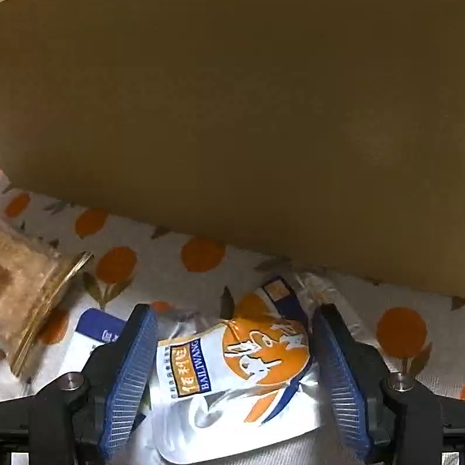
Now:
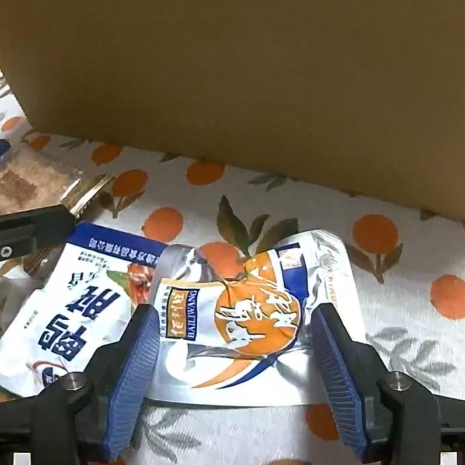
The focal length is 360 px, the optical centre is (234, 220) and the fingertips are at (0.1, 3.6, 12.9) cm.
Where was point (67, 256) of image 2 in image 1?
[51, 353]
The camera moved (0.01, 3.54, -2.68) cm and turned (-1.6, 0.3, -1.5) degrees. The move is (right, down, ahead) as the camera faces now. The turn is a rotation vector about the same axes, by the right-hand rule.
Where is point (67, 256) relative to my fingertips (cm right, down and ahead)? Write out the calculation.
Same point in image 1: (51, 353)
Lens distortion: too large to triangulate
Depth by eye: about 14.9 cm
Right of the camera: about -7.5 cm
Down from the camera: about 1.6 cm
From the fingertips = (right, down, depth) - fingertips = (-7.5, 1.6, 14.9) - (0.1, 3.6, 12.9) = (-7.6, -2.0, 2.0) cm
If I closed now, would that point be between the fingertips? no
